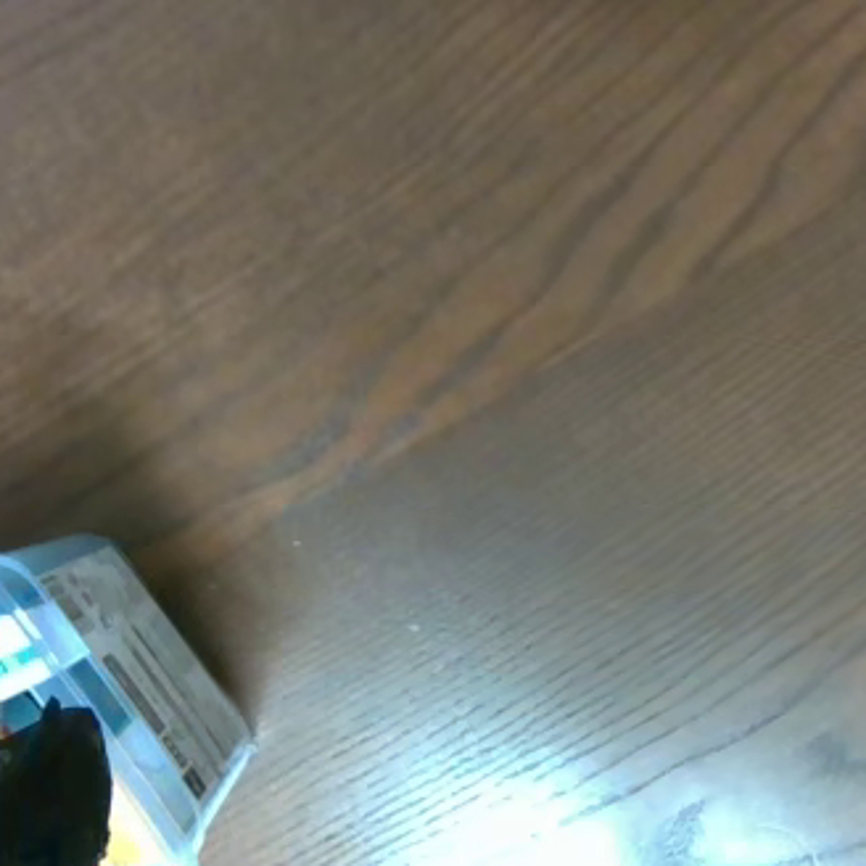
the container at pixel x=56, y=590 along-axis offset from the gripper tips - 16cm
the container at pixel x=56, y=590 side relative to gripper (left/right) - left
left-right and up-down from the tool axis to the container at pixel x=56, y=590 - 15cm left, 8cm down
